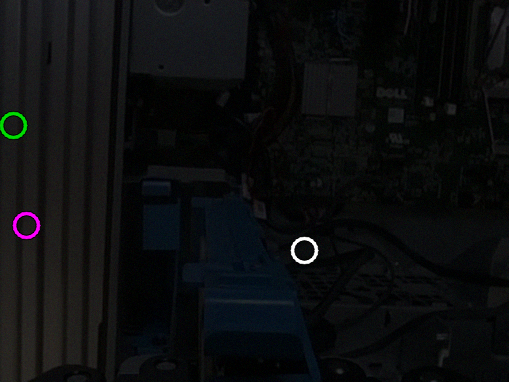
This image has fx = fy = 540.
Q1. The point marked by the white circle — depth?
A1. 46.8cm

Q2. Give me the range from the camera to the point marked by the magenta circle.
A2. 45.8cm

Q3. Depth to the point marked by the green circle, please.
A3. 44.8cm

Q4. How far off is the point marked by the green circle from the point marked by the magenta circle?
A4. 9.1cm

